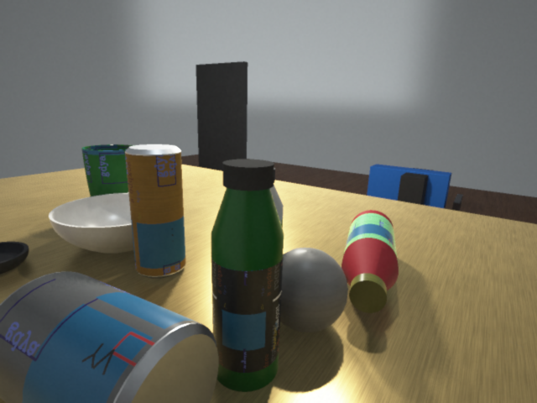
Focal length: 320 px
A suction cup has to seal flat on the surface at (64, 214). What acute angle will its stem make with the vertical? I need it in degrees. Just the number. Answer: 74
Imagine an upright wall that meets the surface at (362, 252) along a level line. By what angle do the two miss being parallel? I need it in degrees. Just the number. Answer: 60
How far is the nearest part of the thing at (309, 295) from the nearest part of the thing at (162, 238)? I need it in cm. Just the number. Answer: 11.5
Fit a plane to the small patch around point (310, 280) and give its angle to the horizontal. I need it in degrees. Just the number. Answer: 50
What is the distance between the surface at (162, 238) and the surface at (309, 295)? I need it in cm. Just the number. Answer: 16.7
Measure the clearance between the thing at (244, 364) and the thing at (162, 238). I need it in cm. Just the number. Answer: 12.4
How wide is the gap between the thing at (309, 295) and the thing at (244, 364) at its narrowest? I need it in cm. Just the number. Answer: 1.0
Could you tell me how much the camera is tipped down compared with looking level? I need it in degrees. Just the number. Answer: 16
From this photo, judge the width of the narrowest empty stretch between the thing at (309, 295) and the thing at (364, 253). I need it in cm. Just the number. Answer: 0.5
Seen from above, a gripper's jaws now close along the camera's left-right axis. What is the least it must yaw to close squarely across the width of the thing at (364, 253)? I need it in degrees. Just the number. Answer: 18
